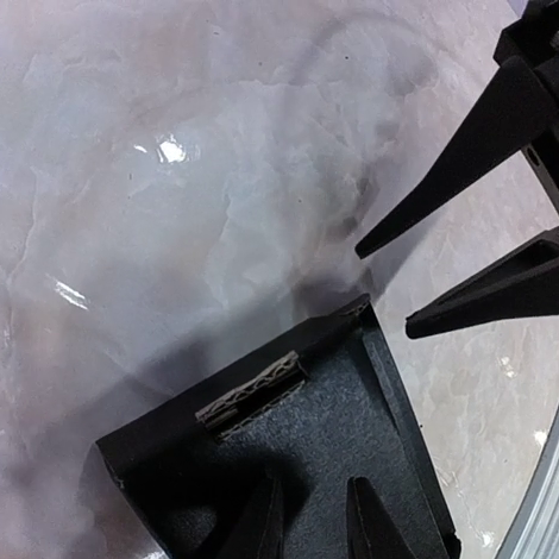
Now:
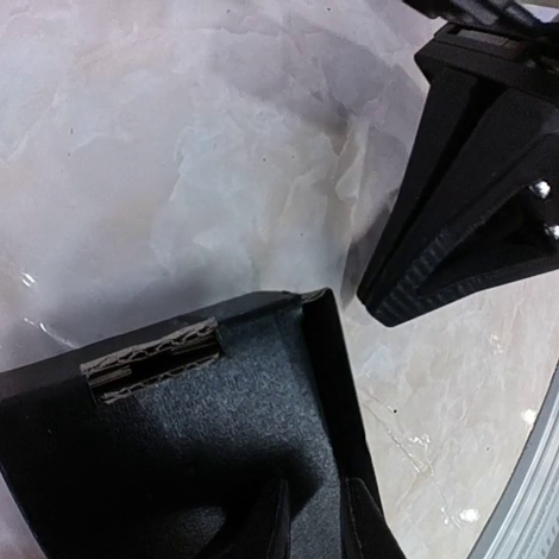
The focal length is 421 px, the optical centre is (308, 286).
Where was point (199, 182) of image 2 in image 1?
[245, 222]
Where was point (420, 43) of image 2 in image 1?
[428, 84]
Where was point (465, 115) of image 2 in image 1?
moved
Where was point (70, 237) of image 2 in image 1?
[134, 272]
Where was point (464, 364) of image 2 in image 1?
[480, 381]
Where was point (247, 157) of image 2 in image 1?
[285, 199]
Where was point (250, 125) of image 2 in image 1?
[286, 170]
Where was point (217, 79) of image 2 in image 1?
[255, 127]
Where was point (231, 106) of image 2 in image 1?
[268, 152]
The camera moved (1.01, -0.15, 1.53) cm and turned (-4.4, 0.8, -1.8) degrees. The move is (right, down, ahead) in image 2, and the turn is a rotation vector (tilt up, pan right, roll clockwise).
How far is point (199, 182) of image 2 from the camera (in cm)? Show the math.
Match in image 1: (245, 222)
Lens distortion: small
Without the rotation = (245, 222) rotated by (4.4, -0.8, 1.8) degrees = (241, 186)
Shift in x = 241 − 199 = 42 px
Pixels from centre = 241 − 308 = -67 px
Depth = (focal length × move right − pixels from centre × move ahead) ÷ shift = (421 × 1.01 − (-67) × 1.53) ÷ 42 = (425.21 − (-102.51)) ÷ 42 = 527.72 ÷ 42 = 12.6 cm
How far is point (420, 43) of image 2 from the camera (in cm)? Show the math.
Match in image 1: (428, 84)
Lens distortion: too large to triangulate
Depth by eye ≈ 18.7 cm
